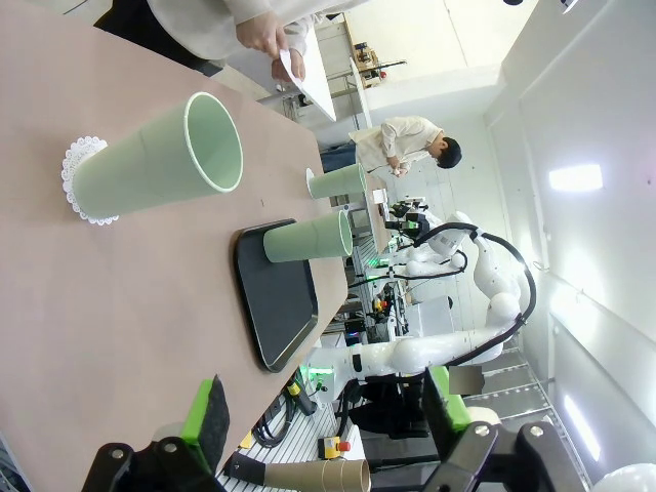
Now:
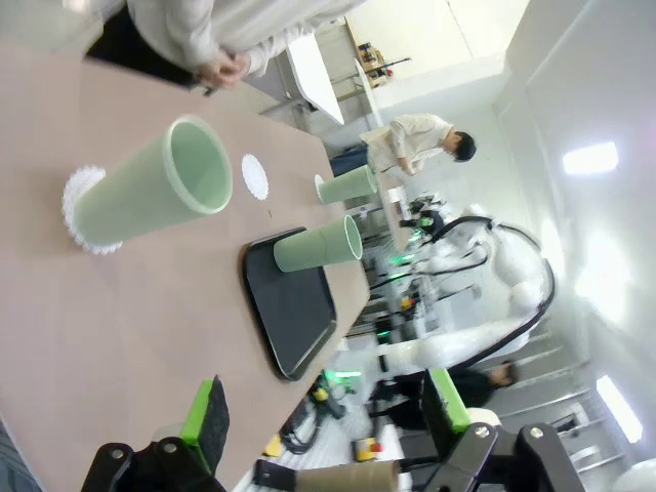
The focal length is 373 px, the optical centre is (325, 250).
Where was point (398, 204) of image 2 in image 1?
[380, 206]
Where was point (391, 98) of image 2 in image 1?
[383, 100]
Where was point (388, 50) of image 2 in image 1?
[384, 52]
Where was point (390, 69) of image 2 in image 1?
[383, 70]
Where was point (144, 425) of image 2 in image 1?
[127, 410]
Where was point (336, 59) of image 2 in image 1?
[332, 56]
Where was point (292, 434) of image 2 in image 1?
[264, 427]
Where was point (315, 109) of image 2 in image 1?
[307, 103]
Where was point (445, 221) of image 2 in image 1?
[431, 226]
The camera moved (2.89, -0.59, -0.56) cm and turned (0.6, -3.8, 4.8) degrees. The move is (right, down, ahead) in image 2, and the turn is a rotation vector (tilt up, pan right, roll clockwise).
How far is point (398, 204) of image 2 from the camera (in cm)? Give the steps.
In image 1: (380, 206)
Lens distortion: small
Corrected for the turn = (380, 206) rotated by (-0.6, 3.8, -4.8) degrees = (402, 204)
Shift in x = 402 - 398 = 4 px, too small to triangulate
Depth ≈ 279.6 cm
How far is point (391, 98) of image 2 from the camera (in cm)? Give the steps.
In image 1: (383, 100)
Lens distortion: too large to triangulate
Depth ≈ 398.5 cm
